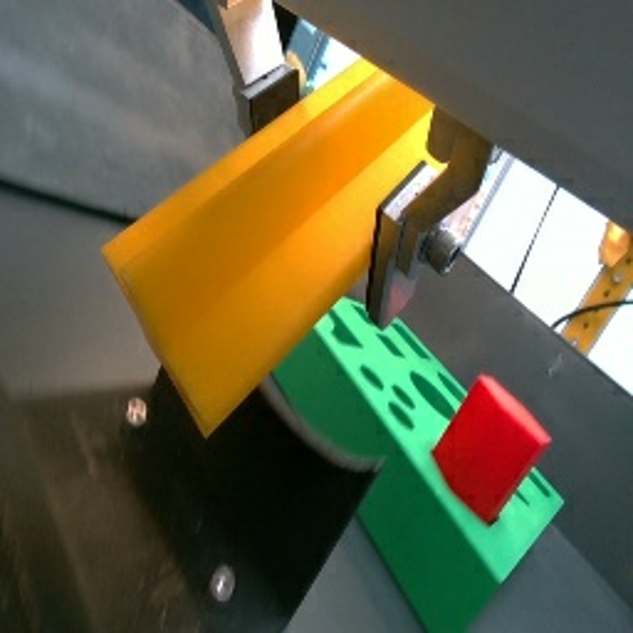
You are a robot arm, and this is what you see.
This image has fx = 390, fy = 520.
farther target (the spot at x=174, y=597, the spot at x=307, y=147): The spot at x=174, y=597.
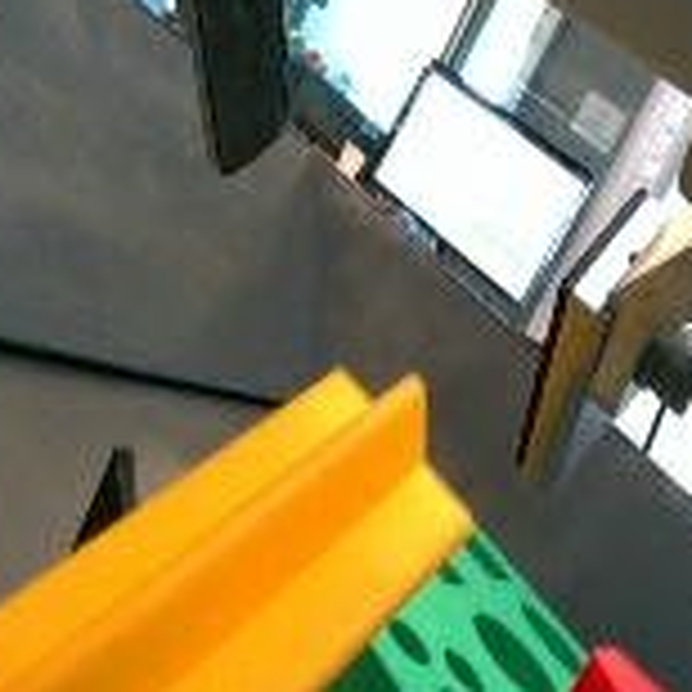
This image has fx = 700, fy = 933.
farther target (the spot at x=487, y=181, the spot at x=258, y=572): The spot at x=487, y=181.
